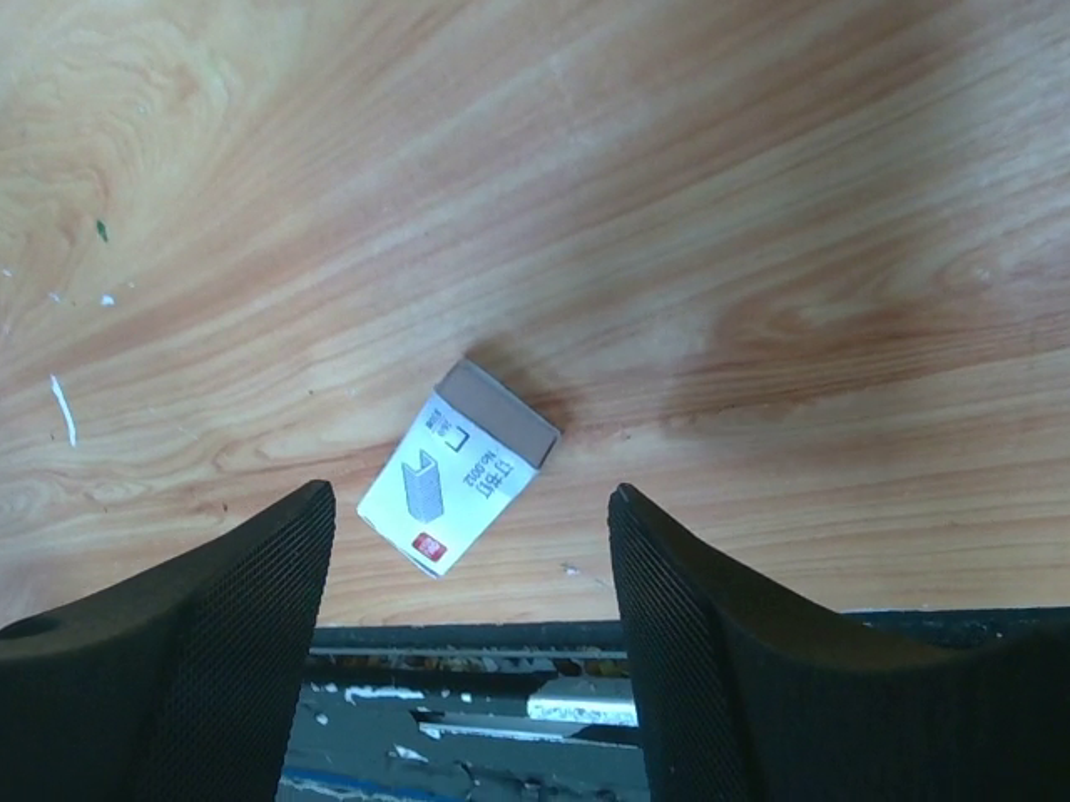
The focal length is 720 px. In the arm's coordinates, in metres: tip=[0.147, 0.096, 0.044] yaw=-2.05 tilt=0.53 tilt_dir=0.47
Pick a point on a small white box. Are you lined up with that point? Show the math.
Small white box: at (467, 458)
Spot straight below the gripper: (504, 447)
Gap right in the image: about -0.009 m
Gap up in the image: about -0.006 m
Image right, in the arm's axes = (cos(yaw), sin(yaw)) = (cos(-2.05), sin(-2.05)) = (-0.461, -0.887)
Image up, in the arm's axes = (-sin(yaw), cos(yaw)) = (0.887, -0.461)
Move = gap right * image right + gap up * image up = -0.009 * (-0.461, -0.887) + (-0.006) * (0.887, -0.461) = (-0.001, 0.011) m
Target = tip + move = (0.147, 0.096) + (-0.001, 0.011) = (0.146, 0.107) m
Length of the move = sqrt((-0.001)^2 + 0.011^2) = 0.011 m
Lined up (within 0.02 m)? 0.011 < 0.02, so yes
